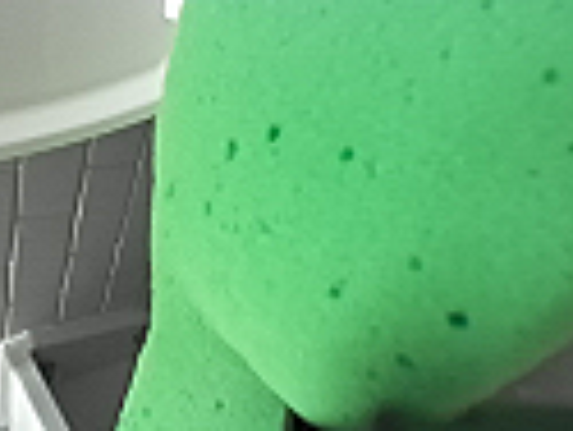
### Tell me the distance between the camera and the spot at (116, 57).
Approximately 17.4 cm.

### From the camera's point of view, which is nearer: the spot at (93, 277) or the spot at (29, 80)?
The spot at (29, 80).

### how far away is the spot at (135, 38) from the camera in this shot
Approximately 17.4 cm.

